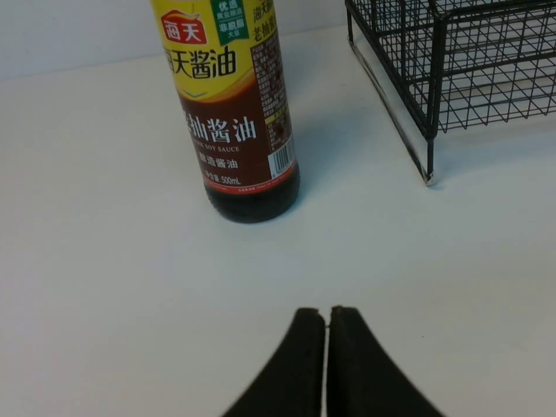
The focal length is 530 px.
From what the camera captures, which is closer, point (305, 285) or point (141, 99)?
point (305, 285)

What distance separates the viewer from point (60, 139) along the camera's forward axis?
46.1cm

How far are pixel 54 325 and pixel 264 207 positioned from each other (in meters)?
0.139

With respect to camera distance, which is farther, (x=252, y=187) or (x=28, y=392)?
(x=252, y=187)

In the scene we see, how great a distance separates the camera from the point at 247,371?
0.881ft

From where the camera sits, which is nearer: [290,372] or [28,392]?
[290,372]

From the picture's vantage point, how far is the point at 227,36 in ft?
0.866

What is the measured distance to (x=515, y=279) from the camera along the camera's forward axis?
0.945 feet

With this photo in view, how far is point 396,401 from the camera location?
0.076 m

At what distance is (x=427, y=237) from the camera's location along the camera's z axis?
320mm

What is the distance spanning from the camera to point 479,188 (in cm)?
34.8

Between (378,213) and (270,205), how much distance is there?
0.071 meters

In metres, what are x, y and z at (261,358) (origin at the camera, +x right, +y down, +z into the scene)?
(-0.008, 0.078, 0.272)

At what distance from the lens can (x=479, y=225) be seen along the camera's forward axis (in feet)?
1.057

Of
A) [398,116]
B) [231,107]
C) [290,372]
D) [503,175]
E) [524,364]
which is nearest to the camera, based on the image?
[290,372]

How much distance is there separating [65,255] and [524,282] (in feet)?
0.923

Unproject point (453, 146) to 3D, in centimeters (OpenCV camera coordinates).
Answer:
(13.0, -4.6, 38.5)

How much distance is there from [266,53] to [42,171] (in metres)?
0.235

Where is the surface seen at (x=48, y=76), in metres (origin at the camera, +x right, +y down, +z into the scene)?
(-0.232, -0.134, 0.557)

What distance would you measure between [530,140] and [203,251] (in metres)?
0.249

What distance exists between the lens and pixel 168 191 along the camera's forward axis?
389 mm

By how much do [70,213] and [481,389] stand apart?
292 mm

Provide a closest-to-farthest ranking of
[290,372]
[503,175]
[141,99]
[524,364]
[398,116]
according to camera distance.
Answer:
1. [290,372]
2. [524,364]
3. [503,175]
4. [398,116]
5. [141,99]
